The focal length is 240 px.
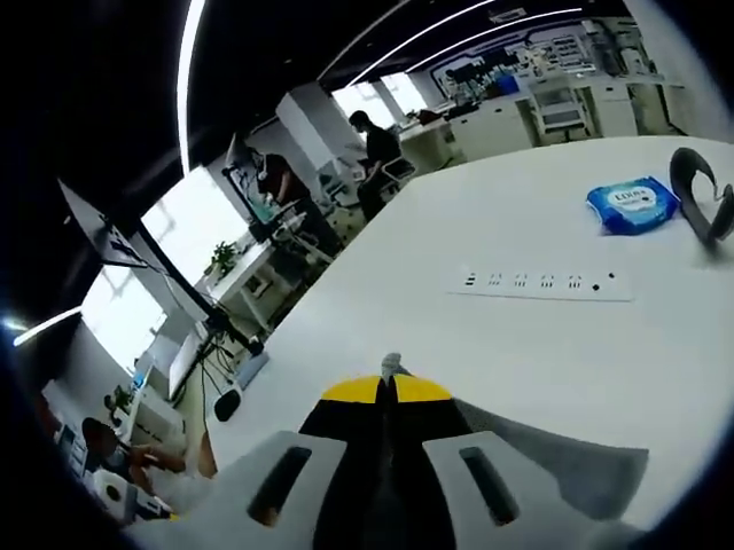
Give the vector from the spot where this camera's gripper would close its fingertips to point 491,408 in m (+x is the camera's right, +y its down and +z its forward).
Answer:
(0.106, 0.094, 0.076)

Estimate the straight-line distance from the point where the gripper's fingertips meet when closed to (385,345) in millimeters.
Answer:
249

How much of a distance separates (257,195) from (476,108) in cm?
233.6

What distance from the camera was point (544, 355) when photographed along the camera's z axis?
0.692 ft

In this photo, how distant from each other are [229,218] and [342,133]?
2598 millimetres

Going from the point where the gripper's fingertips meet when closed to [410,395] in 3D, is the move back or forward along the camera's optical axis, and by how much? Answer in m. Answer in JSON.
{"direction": "back", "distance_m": 0.043}

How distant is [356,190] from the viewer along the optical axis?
397.2 centimetres

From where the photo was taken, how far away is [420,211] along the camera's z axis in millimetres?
697

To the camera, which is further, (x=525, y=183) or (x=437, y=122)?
(x=437, y=122)

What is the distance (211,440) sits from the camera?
0.37 metres

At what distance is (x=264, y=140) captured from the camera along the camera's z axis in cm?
393.8

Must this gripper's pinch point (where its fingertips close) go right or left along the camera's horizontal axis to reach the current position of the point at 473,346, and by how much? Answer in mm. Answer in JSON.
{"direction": "right", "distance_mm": 106}

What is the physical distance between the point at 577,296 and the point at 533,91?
2.36 meters

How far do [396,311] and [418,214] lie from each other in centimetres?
35.8

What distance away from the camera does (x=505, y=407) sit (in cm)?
19.6

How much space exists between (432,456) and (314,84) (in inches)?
201.53

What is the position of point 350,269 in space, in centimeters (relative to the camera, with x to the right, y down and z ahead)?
(-8.0, 0.8, 64.7)

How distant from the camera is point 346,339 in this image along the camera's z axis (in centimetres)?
43.0

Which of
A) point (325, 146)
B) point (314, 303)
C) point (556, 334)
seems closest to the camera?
point (556, 334)

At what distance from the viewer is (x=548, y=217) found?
1.193 ft

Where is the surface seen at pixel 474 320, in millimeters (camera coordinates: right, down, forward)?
(130, 74, 311)

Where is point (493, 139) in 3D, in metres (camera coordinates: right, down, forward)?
(1.148, -1.292, 2.012)

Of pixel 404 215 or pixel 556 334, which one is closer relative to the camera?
pixel 556 334

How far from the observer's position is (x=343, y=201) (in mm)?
4125

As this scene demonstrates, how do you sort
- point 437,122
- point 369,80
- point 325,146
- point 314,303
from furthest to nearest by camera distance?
point 369,80 > point 325,146 > point 437,122 > point 314,303

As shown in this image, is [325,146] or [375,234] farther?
[325,146]

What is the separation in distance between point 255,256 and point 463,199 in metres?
2.03
